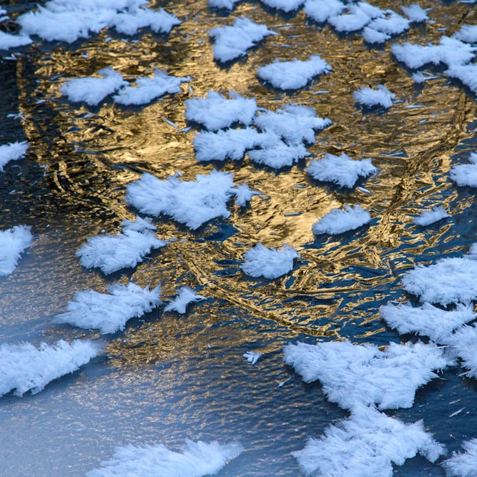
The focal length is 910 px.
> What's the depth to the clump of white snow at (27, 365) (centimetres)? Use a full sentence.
The depth of the clump of white snow at (27, 365) is 47 cm.
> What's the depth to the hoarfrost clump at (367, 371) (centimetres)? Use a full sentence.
The depth of the hoarfrost clump at (367, 371) is 46 cm.
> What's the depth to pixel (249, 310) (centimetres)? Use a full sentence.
The depth of pixel (249, 310) is 50 cm.
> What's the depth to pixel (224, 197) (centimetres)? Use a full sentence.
The depth of pixel (224, 197) is 56 cm.
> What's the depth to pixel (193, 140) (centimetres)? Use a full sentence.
The depth of pixel (193, 140) is 60 cm.
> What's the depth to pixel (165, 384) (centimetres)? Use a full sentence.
The depth of pixel (165, 384) is 46 cm.
